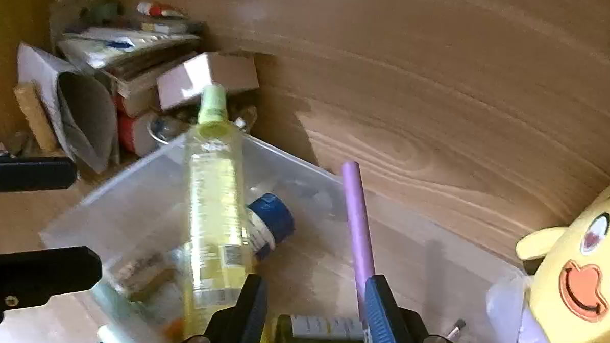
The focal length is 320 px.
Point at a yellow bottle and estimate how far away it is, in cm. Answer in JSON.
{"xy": [217, 249], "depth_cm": 16.7}
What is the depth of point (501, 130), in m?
0.21
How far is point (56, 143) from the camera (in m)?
0.31
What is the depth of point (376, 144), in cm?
27.8
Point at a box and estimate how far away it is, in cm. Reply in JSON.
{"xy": [180, 85], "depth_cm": 25.0}
